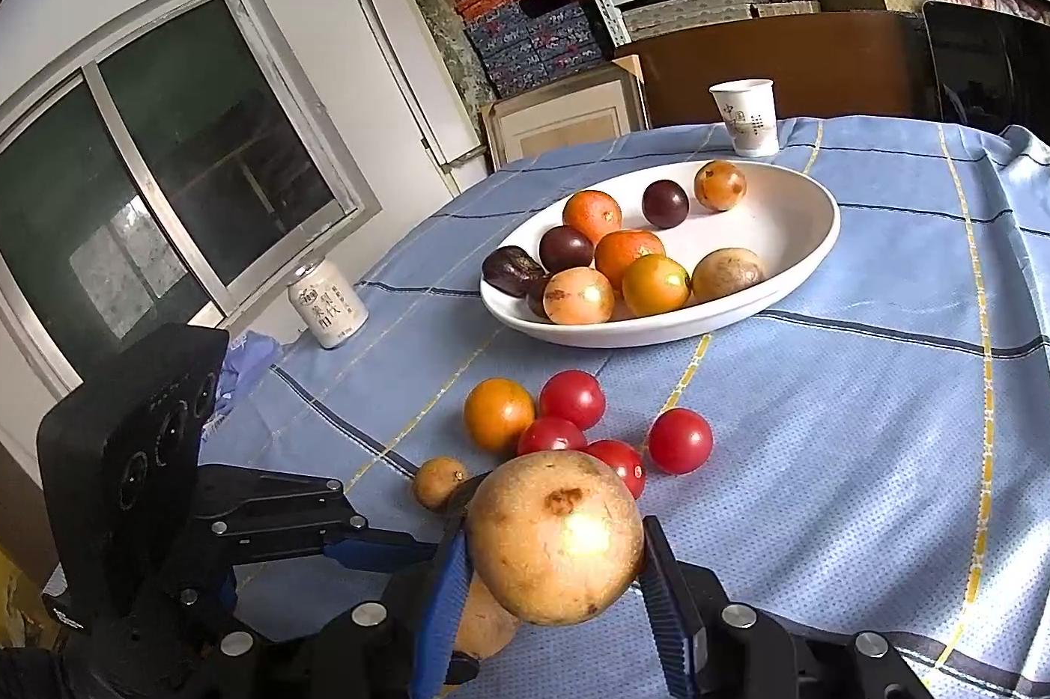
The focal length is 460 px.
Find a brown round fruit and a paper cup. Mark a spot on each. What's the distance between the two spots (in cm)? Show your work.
Brown round fruit: at (555, 541), depth ≈ 9.7 cm
Paper cup: at (747, 102), depth ≈ 37.2 cm
Offset across the image ≈ 40.4 cm
Depth offset = 37.2 − 9.7 = 27.5 cm
Distance = √(offset across the image² + depth offset²) = √(40.4² + 27.5²) = 48.9 cm
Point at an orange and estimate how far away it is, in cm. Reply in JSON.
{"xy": [621, 247], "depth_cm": 26.1}
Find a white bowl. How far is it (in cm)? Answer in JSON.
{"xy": [788, 217], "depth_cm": 28.0}
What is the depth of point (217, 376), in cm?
14.3
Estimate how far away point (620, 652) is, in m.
0.15
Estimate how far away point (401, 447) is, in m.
0.28
